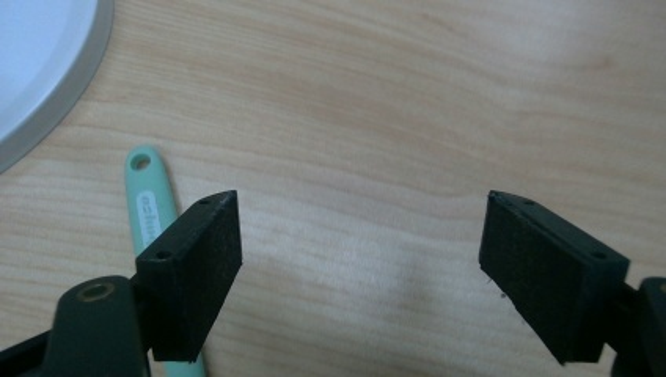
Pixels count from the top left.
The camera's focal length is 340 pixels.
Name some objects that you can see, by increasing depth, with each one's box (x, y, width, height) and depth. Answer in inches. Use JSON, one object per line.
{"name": "teal plastic utensil handle", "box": [124, 145, 82, 232], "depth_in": 5.2}
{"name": "white plate", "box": [0, 0, 113, 173], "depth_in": 6.0}

